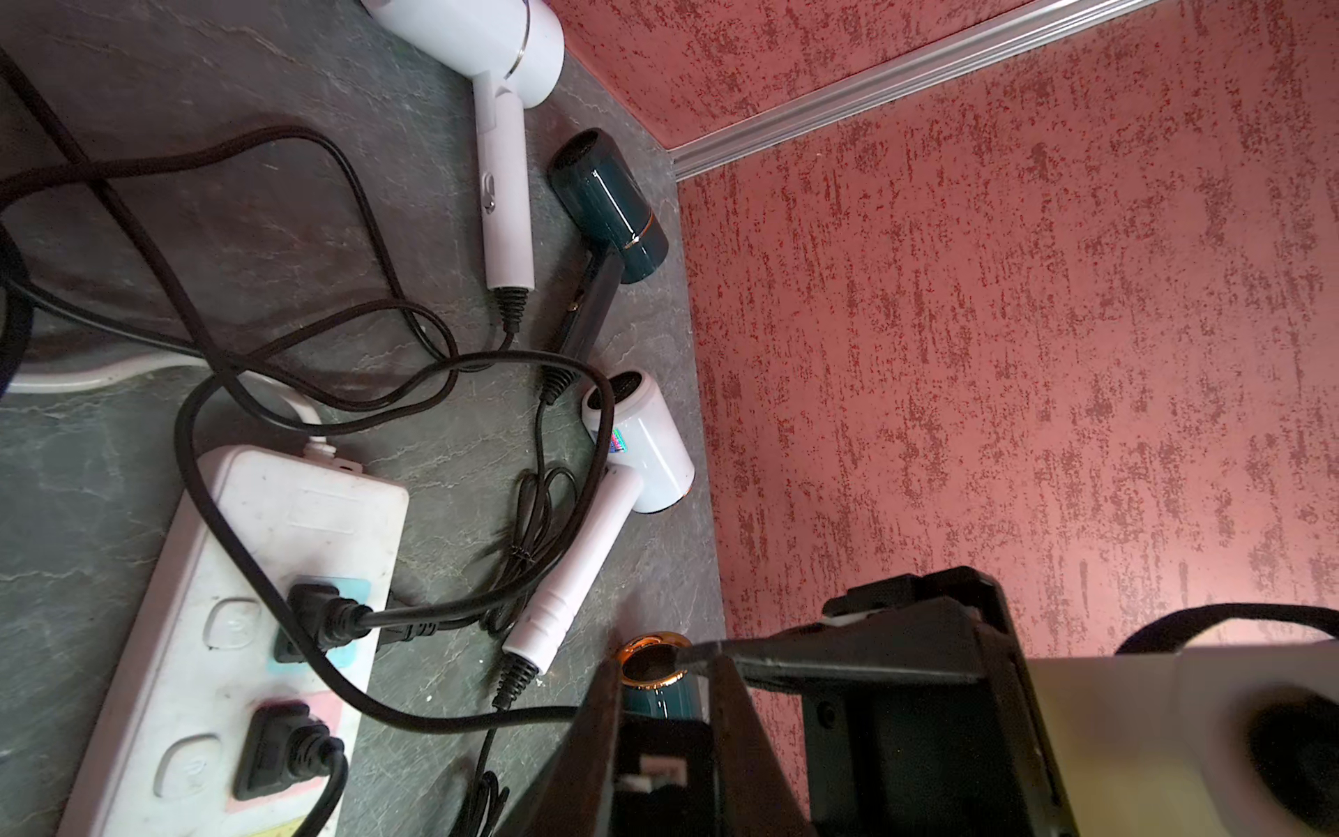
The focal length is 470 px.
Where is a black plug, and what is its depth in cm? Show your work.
Position in the image: (290, 751)
Opposite edges: (274, 705), (292, 785)
Apparent size = √((292 − 274)² + (785 − 705)²) = 82 px
Physical size ≈ 2.9 cm
Depth = focal length × physical size ÷ apparent size = 470 × 2.9 ÷ 82 = 16.6 cm
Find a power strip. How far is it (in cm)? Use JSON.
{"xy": [318, 518], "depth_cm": 20.1}
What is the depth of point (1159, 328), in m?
0.521
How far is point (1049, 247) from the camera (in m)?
0.559
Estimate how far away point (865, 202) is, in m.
0.644
